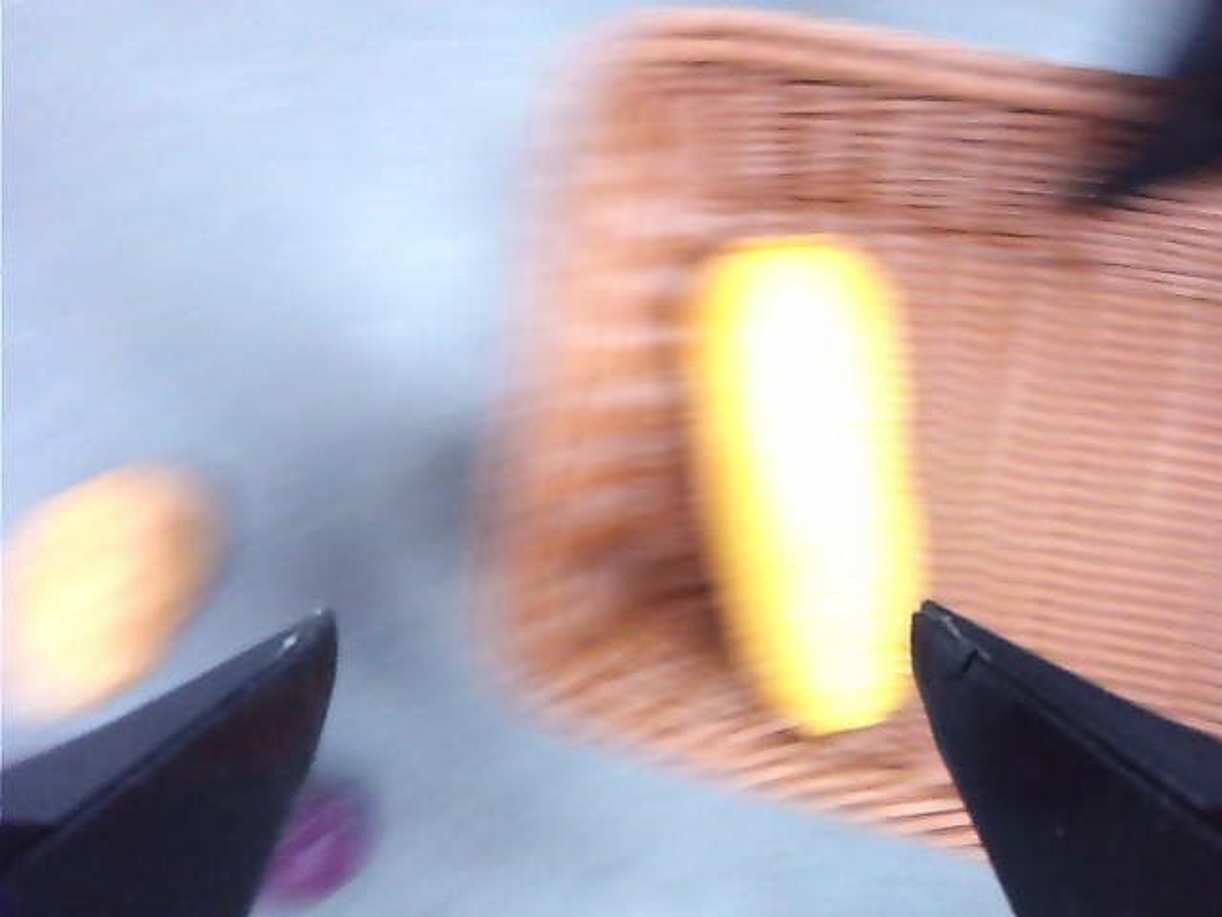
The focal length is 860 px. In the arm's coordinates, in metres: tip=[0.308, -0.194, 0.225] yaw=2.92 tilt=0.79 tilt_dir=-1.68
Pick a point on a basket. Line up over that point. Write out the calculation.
Basket: at (1062, 329)
Where the gripper would land: (690, 763)
Offset right in the image ~ 0.130 m
Offset up in the image ~ 0.125 m
Image right, in the arm's axes = (cos(yaw), sin(yaw)) = (cos(2.92), sin(2.92)) = (-0.976, 0.220)
Image up, in the arm's axes = (-sin(yaw), cos(yaw)) = (-0.220, -0.976)
Move = offset right * image right + offset up * image up = 0.130 * (-0.976, 0.220) + 0.125 * (-0.220, -0.976) = (-0.154, -0.093) m
Goal = tip + move = (0.308, -0.194) + (-0.154, -0.093) = (0.154, -0.287) m
Length of the move = sqrt((-0.154)**2 + (-0.093)**2) = 0.180 m
Lined up before the move (within 0.02 m)? 0.180 >= 0.02, so no
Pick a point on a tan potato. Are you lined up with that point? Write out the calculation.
Tan potato: at (107, 564)
Where the gripper would land: (690, 763)
Offset right in the image ~ -0.206 m
Offset up in the image ~ 0.066 m
Image right, in the arm's axes = (cos(yaw), sin(yaw)) = (cos(2.92), sin(2.92)) = (-0.976, 0.220)
Image up, in the arm's axes = (-sin(yaw), cos(yaw)) = (-0.220, -0.976)
Move = offset right * image right + offset up * image up = -0.206 * (-0.976, 0.220) + 0.066 * (-0.220, -0.976) = (0.187, -0.110) m
Goal = tip + move = (0.308, -0.194) + (0.187, -0.110) = (0.495, -0.304) m
Length of the move = sqrt(0.187**2 + (-0.110)**2) = 0.217 m
Lined up (within 0.02 m)? 0.217 >= 0.02, so no
